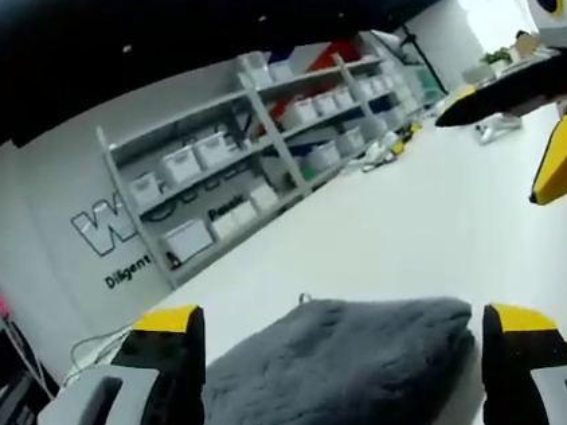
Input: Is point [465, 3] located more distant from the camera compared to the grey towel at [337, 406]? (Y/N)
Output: Y
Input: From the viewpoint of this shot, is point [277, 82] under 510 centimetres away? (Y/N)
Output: Y
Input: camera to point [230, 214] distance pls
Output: 2.687 metres
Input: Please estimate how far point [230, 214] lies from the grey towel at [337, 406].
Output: 2.621 metres
